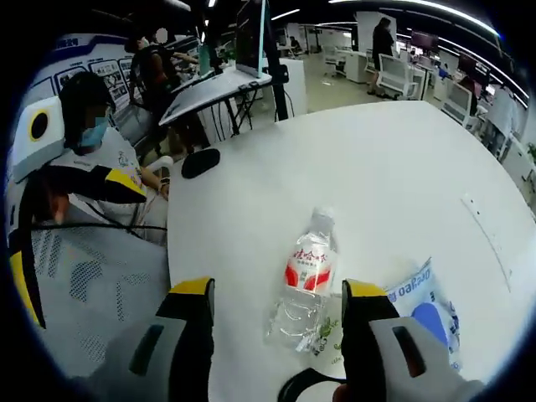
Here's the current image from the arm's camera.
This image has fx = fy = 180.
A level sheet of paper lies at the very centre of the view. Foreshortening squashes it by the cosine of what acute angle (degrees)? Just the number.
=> 40
